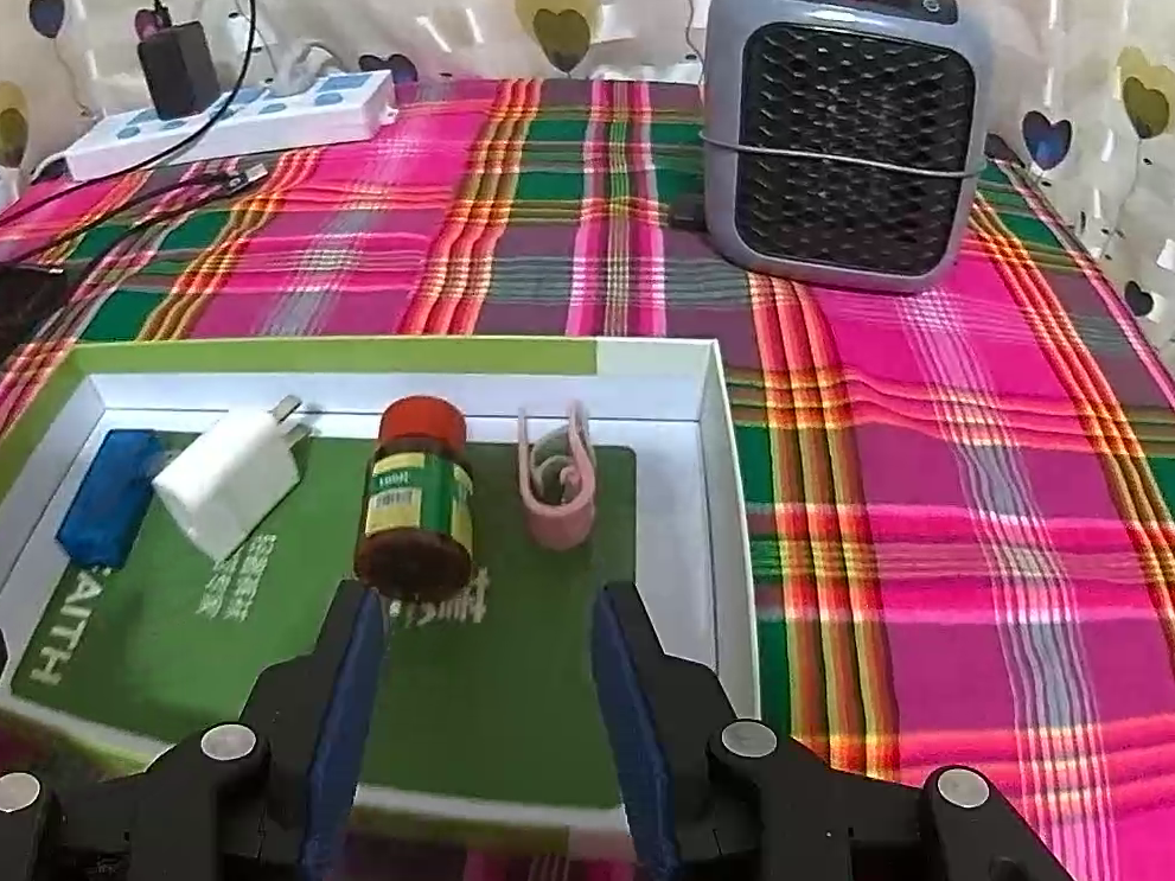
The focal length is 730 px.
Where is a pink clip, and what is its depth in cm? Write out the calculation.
Position in the image: (560, 471)
Endpoints: (519, 476), (594, 476)
Apparent span = 594 − 519 = 75 px
Actual span ≈ 2.2 cm
Depth = focal length × actual span / apparent span = 730 × 2.2 / 75 = 21.4 cm
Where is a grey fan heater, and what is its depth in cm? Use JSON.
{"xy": [843, 128], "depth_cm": 23.4}
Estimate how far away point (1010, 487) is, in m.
0.201
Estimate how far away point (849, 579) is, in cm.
18.9
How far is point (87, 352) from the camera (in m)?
0.256
